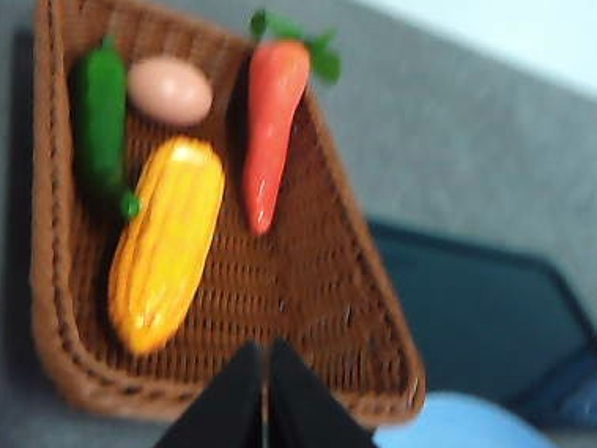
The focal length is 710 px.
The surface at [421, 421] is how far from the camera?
Approximately 42.7 cm
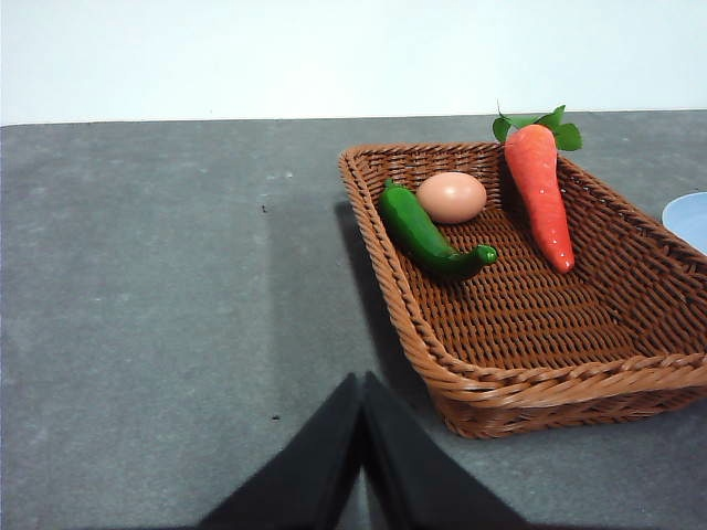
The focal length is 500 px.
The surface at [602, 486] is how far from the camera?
Approximately 24.2 cm
